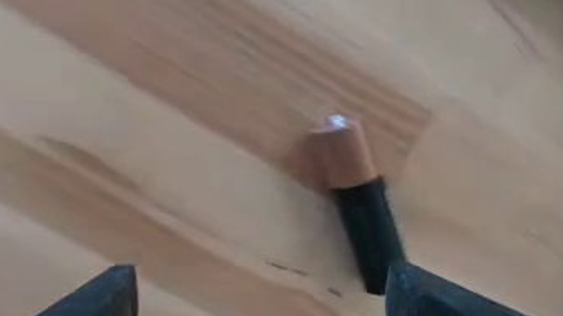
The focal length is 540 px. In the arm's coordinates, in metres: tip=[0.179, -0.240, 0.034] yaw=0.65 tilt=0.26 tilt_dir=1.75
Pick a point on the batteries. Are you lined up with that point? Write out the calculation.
Batteries: pixel (354, 202)
Going straight down, the gripper lands at: (235, 238)
Offset right in the image ≈ 0.032 m
Offset up in the image ≈ 0.011 m
Image right, in the arm's axes = (cos(yaw), sin(yaw)) = (cos(0.65), sin(0.65)) = (0.796, 0.605)
Image up, in the arm's axes = (-sin(yaw), cos(yaw)) = (-0.605, 0.796)
Move = offset right × image right + offset up × image up = 0.032 × (0.796, 0.605) + 0.011 × (-0.605, 0.796) = (0.019, 0.028) m
Target = tip + move = (0.179, -0.240) + (0.019, 0.028) = (0.198, -0.212) m
Length of the move = √(0.019² + 0.028²) = 0.034 m
Lined up (within 0.02 m)? 0.034 ≥ 0.02, so no
